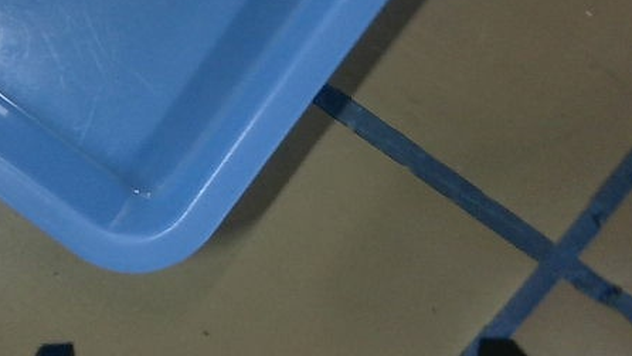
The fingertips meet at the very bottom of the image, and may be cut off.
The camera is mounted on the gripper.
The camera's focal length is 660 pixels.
fingertips to the blue tray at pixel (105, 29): Left: 6.1 cm, up: 8.1 cm and forward: 12.3 cm.
